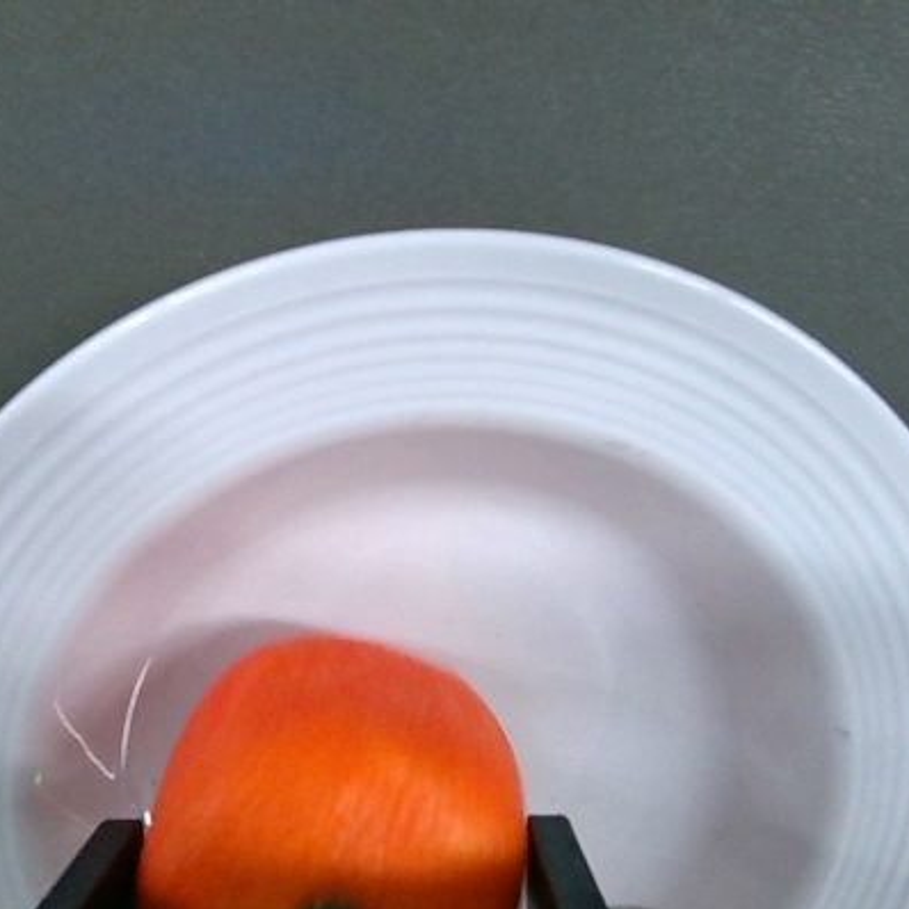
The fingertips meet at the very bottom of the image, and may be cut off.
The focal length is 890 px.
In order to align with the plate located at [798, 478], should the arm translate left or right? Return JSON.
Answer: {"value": "right"}
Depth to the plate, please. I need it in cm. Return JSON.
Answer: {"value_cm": 15.4}
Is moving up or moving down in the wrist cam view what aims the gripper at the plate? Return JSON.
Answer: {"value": "up"}
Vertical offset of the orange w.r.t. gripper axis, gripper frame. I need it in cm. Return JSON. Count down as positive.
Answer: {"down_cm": -2.0}
